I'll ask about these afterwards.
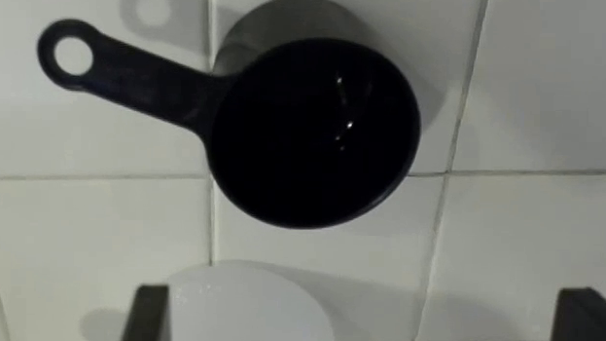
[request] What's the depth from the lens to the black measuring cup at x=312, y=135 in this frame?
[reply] 31.2 centimeters
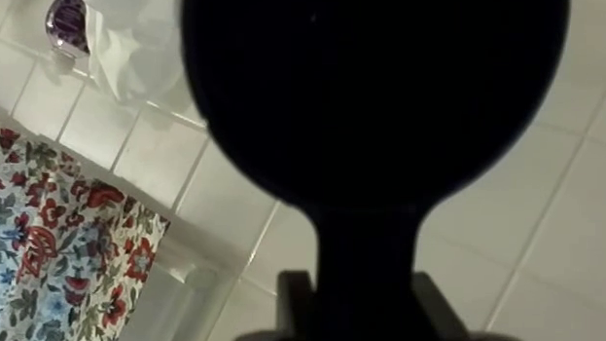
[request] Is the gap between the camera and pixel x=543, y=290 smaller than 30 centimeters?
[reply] No
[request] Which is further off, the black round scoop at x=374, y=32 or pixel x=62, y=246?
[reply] Pixel x=62, y=246
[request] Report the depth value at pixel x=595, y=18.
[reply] 58.5 centimeters
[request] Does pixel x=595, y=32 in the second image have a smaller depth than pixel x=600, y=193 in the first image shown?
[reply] No
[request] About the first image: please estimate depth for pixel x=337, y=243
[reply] 35.8 centimeters
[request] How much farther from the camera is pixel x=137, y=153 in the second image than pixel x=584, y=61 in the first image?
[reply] 46.6 centimeters
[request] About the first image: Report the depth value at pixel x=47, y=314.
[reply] 35.8 centimeters
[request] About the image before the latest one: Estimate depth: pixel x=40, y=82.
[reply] 29.8 centimeters
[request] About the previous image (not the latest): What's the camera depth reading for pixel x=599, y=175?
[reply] 35.6 centimeters
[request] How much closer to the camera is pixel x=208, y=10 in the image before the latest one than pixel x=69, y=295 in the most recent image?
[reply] 41.0 centimeters
